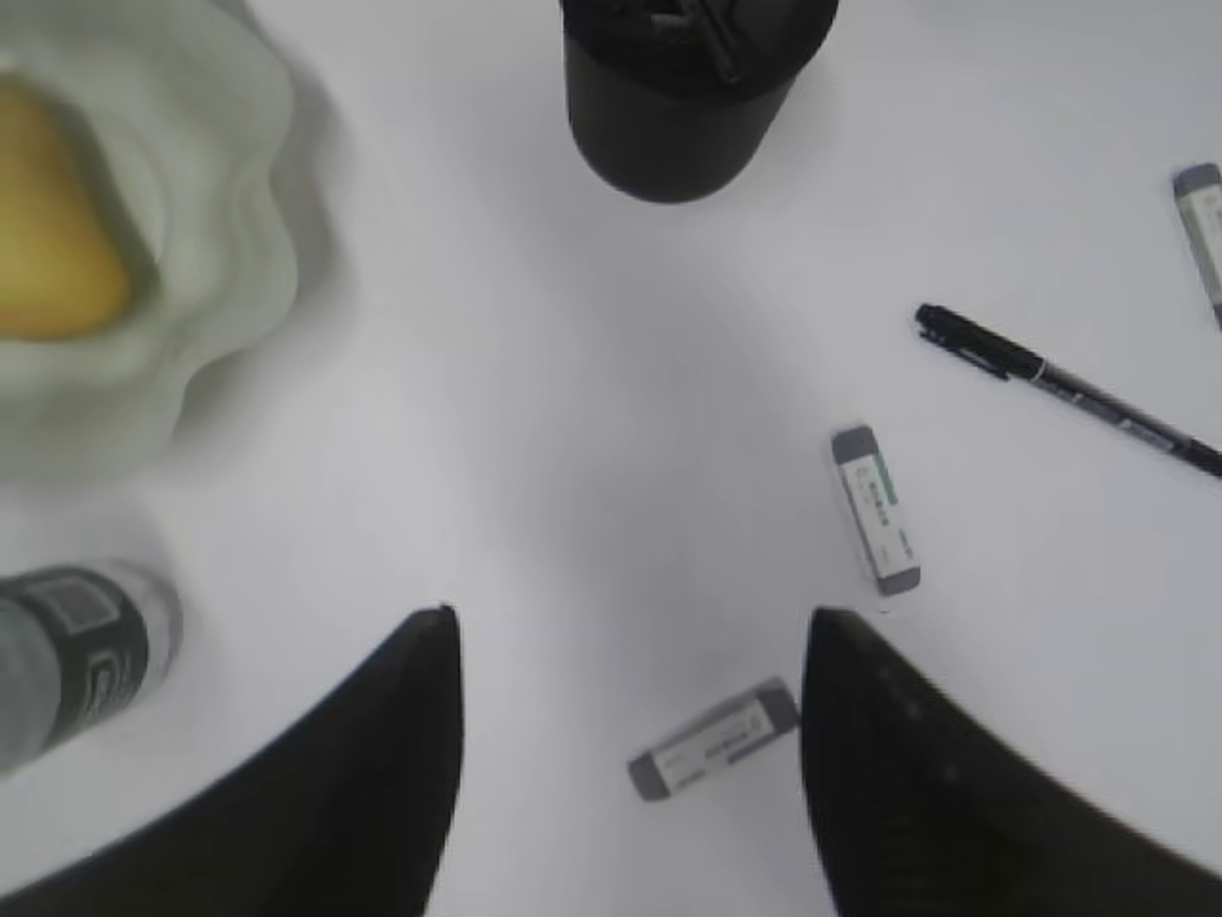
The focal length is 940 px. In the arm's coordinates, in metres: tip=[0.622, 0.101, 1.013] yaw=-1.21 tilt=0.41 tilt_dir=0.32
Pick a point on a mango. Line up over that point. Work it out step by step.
Mango: pixel (58, 237)
Going straight down, the gripper lands at: (608, 535)
Offset right in the image ~ -0.183 m
Offset up in the image ~ 0.100 m
Image right, in the arm's axes = (cos(yaw), sin(yaw)) = (cos(-1.21), sin(-1.21)) = (0.353, -0.936)
Image up, in the arm's axes = (-sin(yaw), cos(yaw)) = (0.936, 0.353)
Move = offset right * image right + offset up * image up = -0.183 * (0.353, -0.936) + 0.100 * (0.936, 0.353) = (0.029, 0.207) m
New position = tip + move = (0.622, 0.101) + (0.029, 0.207) = (0.651, 0.308) m
Distance to move = sqrt(0.029**2 + 0.207**2) = 0.209 m
Lined up already (within 0.02 m)? 0.209 >= 0.02, so no
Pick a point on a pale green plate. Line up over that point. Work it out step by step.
Pale green plate: pixel (212, 287)
Going straight down, the gripper lands at: (608, 535)
Offset right in the image ~ -0.137 m
Offset up in the image ~ 0.086 m
Image right, in the arm's axes = (cos(yaw), sin(yaw)) = (cos(-1.21), sin(-1.21)) = (0.353, -0.936)
Image up, in the arm's axes = (-sin(yaw), cos(yaw)) = (0.936, 0.353)
Move = offset right * image right + offset up * image up = -0.137 * (0.353, -0.936) + 0.086 * (0.936, 0.353) = (0.032, 0.159) m
New position = tip + move = (0.622, 0.101) + (0.032, 0.159) = (0.654, 0.260) m
Distance to move = sqrt(0.032**2 + 0.159**2) = 0.162 m
Lined up already (within 0.02 m)? 0.162 >= 0.02, so no
